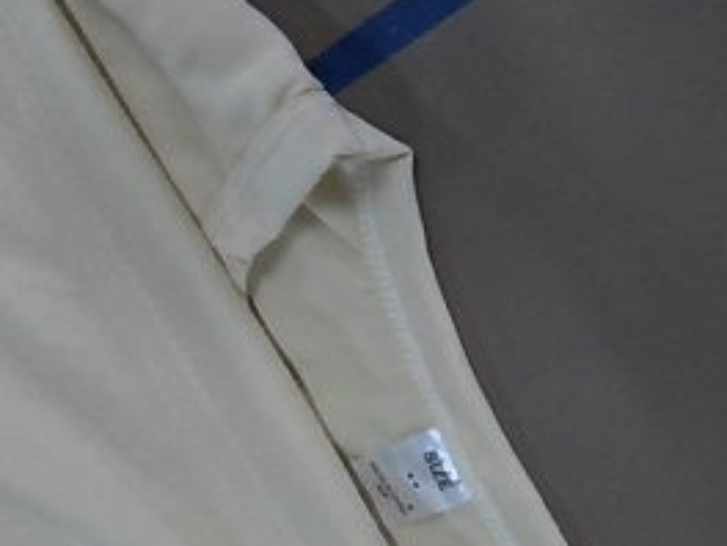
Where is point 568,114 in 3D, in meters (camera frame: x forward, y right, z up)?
(0.278, 0.045, 0.035)

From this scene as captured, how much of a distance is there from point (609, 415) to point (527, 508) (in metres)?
0.03

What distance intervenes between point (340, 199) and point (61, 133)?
0.07 metres

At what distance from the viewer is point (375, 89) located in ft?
0.97

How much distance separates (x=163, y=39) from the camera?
313 millimetres

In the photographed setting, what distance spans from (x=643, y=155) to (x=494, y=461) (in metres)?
0.08

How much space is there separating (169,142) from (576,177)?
0.335 ft

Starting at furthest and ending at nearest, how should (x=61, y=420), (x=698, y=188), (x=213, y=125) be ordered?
(x=61, y=420)
(x=213, y=125)
(x=698, y=188)

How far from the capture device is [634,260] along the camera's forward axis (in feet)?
0.92

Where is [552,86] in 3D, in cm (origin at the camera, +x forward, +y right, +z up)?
(27.8, 4.1, 4.1)

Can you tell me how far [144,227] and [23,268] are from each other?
0.04 m

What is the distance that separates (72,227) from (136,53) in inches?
1.86

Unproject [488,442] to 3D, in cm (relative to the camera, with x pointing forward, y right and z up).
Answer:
(30.3, 3.0, -4.1)

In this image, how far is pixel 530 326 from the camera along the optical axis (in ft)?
0.96

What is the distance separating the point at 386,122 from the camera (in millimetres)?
297

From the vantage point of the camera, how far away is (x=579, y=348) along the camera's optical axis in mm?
289

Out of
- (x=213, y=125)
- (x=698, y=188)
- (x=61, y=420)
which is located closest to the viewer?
(x=698, y=188)

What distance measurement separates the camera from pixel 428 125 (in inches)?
11.53

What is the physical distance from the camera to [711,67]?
26.3cm

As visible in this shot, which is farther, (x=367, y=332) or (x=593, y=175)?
(x=367, y=332)

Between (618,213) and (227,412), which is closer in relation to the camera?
(618,213)

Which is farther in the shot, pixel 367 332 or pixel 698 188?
pixel 367 332

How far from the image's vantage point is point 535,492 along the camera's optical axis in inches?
11.87
